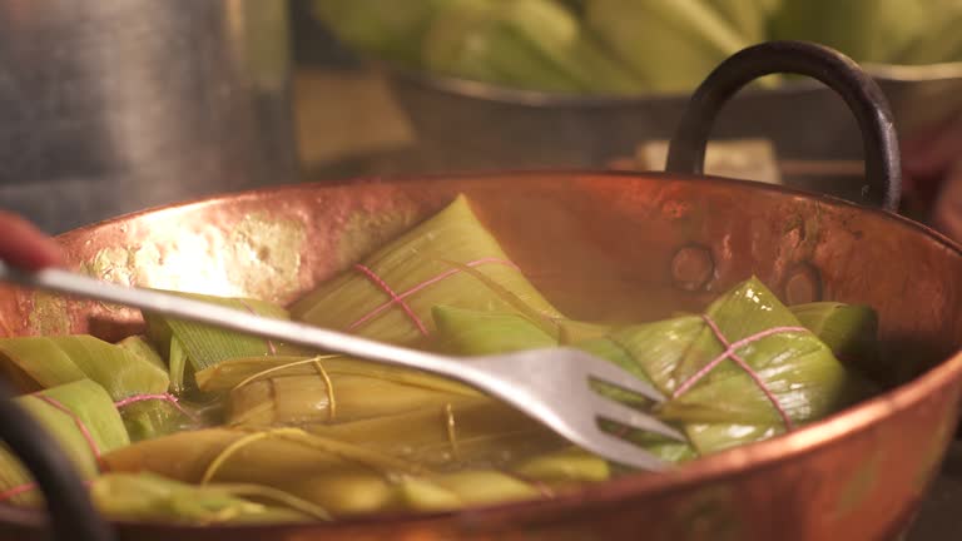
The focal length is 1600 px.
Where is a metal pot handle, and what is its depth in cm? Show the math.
Position in the image: (816, 69)
Endpoints: (693, 94), (893, 127)
Size in pixels = √((893 − 693)² + (127 − 94)²) = 203 px
Real size ≈ 9.5 cm
Depth = focal length × real size / size in pixels = 1600 × 9.5 / 203 = 74.9 cm
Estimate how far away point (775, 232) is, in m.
0.767
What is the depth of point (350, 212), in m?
0.823
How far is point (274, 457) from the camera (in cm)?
62.7
